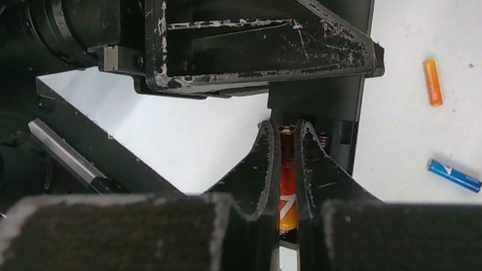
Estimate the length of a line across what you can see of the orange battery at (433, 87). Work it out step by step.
True size ≈ 4.3 cm
Edge pixels: (428, 59), (437, 105)
Apparent size = √((437 - 428)² + (105 - 59)²) = 47 px
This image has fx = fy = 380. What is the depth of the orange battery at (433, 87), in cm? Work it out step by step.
Distance = focal length · true size / apparent size = 380 · 4.3 / 47 = 34.8 cm
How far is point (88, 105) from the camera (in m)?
0.430
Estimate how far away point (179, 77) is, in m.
0.145
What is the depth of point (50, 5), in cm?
17.7
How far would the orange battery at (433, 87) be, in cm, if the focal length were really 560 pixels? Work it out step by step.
Distance = focal length · true size / apparent size = 560 · 4.3 / 47 = 51.2 cm
